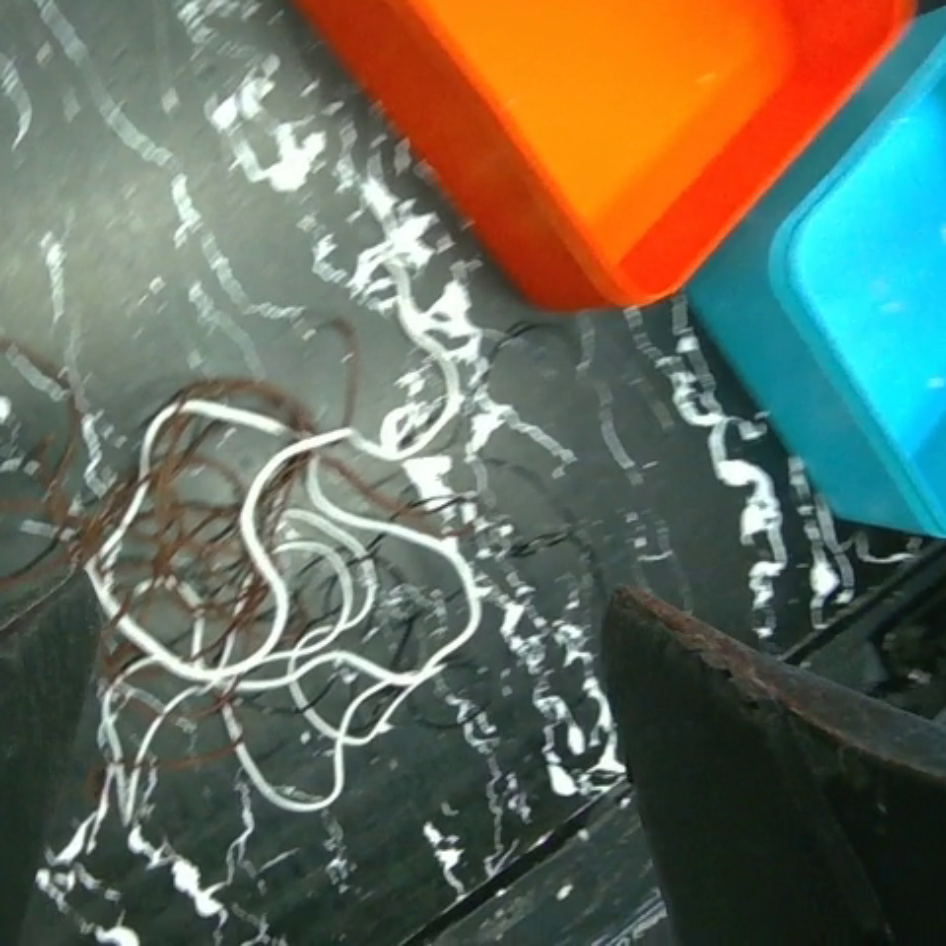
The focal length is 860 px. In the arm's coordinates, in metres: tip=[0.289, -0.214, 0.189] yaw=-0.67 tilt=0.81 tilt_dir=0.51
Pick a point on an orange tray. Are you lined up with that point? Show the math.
Orange tray: at (606, 119)
Where the gripper would land if lowered vertically: (167, 463)
Gap right in the picture ≈ 0.184 m
Gap up in the picture ≈ 0.138 m
Picture right, in the arm's axes = (cos(yaw), sin(yaw)) = (cos(-0.67), sin(-0.67)) = (0.784, -0.621)
Picture up, in the arm's axes = (-sin(yaw), cos(yaw)) = (0.621, 0.784)
Move = gap right × picture right + gap up × picture up = 0.184 × (0.784, -0.621) + 0.138 × (0.621, 0.784) = (0.230, -0.006) m
Target = tip + move = (0.289, -0.214) + (0.230, -0.006) = (0.519, -0.220) m
Distance to move = √(0.230² + (-0.006)²) = 0.230 m
Lined up (within 0.02 m)? 0.230 ≥ 0.02, so no
